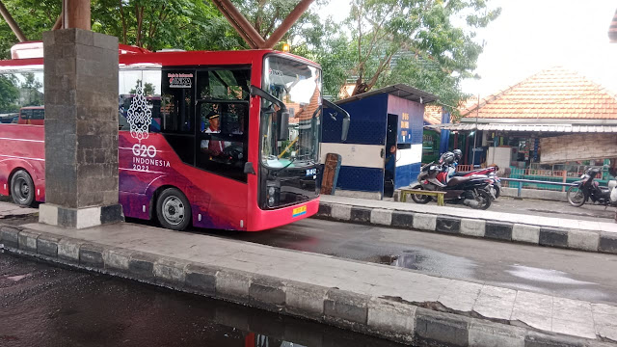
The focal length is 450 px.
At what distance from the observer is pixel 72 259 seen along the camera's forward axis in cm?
609

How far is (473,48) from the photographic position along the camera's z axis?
12.9 m

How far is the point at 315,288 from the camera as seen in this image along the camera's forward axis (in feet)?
14.9

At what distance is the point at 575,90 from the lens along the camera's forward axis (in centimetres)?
1490

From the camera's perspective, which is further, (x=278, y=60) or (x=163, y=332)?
(x=278, y=60)

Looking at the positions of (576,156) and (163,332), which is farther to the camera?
(576,156)

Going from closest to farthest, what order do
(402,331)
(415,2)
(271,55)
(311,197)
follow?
(402,331), (271,55), (311,197), (415,2)

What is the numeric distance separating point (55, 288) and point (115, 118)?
308 centimetres

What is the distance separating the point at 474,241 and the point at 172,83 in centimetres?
588

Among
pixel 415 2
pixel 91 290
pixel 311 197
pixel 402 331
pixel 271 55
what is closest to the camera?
pixel 402 331

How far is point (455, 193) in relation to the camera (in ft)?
35.8

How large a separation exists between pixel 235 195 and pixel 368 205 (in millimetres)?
3707

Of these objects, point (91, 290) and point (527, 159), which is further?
point (527, 159)

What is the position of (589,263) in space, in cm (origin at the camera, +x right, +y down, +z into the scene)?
(424, 136, 676)

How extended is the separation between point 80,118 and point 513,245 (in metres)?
7.38

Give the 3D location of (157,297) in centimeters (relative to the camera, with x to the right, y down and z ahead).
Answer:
(-171, 140, 507)

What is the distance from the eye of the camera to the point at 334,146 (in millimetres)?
11516

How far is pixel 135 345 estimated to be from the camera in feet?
12.7

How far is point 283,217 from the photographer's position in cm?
718

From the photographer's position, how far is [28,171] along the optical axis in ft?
29.5

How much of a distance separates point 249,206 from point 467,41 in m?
9.31

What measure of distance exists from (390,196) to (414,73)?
4.00 metres

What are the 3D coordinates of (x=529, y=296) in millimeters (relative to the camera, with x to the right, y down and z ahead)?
(2262, 1257, 4578)
